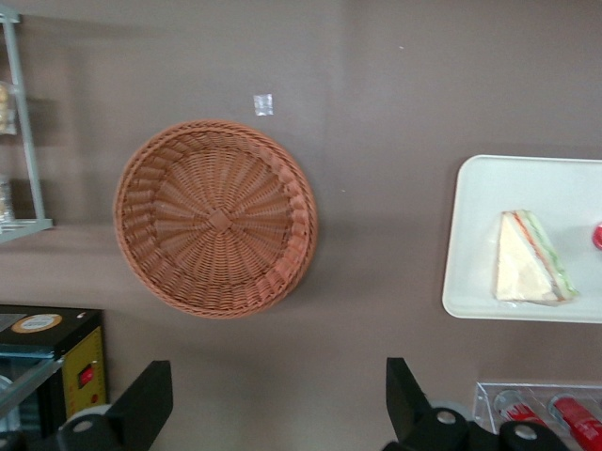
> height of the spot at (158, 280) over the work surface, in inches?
1.7in
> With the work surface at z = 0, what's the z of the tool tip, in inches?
16.6in
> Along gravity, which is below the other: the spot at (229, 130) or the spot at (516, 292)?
the spot at (516, 292)
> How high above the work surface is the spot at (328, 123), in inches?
0.0in
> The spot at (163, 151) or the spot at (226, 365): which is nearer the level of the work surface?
the spot at (226, 365)
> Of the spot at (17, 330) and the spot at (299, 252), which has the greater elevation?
the spot at (17, 330)
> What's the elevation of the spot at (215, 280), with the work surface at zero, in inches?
0.6in
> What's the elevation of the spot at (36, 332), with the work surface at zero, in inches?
3.6in
